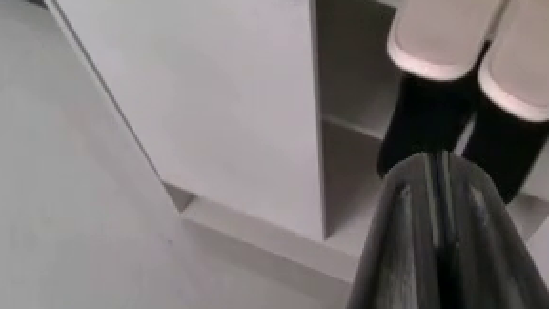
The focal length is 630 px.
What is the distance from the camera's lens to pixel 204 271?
1168mm

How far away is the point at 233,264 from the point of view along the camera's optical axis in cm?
116.9

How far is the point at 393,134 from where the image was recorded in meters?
0.680

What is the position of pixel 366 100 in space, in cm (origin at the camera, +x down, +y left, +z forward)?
(-6.7, -11.7, 77.4)

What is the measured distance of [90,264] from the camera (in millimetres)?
1199

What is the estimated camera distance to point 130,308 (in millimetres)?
1159

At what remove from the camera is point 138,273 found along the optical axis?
3.869 ft

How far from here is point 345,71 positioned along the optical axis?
782mm

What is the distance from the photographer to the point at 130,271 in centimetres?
118.2

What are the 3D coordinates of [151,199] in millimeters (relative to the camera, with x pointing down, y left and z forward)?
(86, 221, 1226)

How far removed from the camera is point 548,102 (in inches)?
18.27
